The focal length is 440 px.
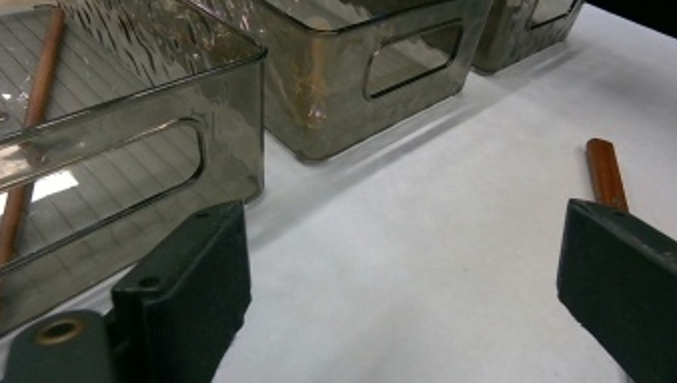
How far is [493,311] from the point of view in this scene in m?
0.184

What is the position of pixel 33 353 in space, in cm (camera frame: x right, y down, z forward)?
(-4.0, 2.1, 5.9)

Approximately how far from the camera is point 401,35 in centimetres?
22.3

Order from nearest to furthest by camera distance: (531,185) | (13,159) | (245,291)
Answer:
(245,291) < (13,159) < (531,185)

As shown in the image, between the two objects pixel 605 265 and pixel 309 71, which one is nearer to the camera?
pixel 605 265

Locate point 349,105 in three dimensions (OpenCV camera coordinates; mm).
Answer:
(6, -45, 228)

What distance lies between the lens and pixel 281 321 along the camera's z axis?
17.3cm

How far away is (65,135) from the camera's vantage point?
131mm

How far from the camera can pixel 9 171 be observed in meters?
0.126

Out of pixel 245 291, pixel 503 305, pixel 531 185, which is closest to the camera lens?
pixel 245 291

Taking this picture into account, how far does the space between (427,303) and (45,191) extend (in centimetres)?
18.0

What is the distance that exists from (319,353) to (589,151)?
0.704 feet

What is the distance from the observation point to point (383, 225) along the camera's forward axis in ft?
0.703

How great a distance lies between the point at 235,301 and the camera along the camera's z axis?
9.3 cm

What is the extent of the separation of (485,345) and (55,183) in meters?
0.206

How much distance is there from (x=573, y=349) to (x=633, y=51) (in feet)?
1.247

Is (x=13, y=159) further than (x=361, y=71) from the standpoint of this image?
No

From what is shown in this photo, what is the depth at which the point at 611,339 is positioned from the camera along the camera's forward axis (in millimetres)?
81

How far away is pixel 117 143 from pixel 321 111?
9.9 cm

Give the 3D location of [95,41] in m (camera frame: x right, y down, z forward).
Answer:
(-0.164, -0.102, 0.307)

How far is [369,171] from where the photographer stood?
243 millimetres

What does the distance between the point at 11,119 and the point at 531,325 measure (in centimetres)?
27.9

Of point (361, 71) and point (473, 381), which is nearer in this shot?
point (473, 381)
